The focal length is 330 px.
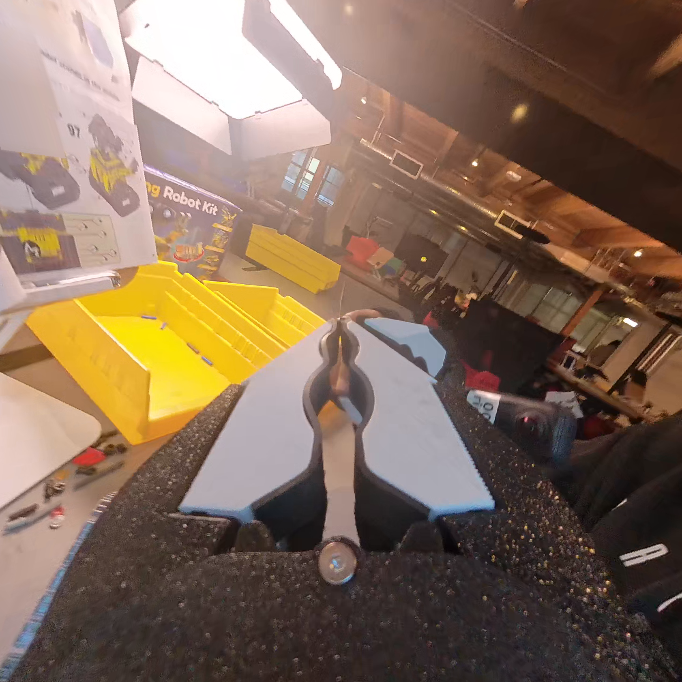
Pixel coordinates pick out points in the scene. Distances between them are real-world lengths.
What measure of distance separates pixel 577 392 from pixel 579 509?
3.788m

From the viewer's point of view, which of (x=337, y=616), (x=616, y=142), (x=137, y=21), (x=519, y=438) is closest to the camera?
(x=337, y=616)

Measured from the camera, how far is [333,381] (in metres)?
0.166

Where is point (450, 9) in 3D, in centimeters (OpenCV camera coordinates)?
(100.6, -301.8, 313.9)

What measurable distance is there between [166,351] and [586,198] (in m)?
4.485

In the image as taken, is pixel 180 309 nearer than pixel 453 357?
No

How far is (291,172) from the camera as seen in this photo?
16.412ft

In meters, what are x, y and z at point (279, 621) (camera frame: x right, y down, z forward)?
(-0.009, 0.039, 0.044)

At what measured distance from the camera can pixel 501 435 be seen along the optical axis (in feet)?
0.256

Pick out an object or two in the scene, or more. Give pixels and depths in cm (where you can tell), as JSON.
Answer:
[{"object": "smooth pale board", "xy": [12, 442], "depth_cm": 28.7}, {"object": "grey desk", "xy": [12, 577], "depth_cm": 21.3}, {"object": "printed kit box", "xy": [193, 228], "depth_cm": 63.5}, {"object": "moulded yellow plastic bin", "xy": [159, 367], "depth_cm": 47.5}, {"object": "glossy printed instruction sheet", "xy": [54, 135]}]

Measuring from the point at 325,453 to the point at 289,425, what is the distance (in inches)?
16.67

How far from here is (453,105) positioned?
11.358ft

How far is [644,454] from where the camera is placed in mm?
318

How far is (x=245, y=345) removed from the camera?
0.512 metres

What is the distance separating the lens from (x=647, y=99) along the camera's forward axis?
3019 millimetres

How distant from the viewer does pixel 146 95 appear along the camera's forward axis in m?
0.539

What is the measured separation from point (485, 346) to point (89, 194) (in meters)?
1.454

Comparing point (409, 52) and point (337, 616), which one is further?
point (409, 52)
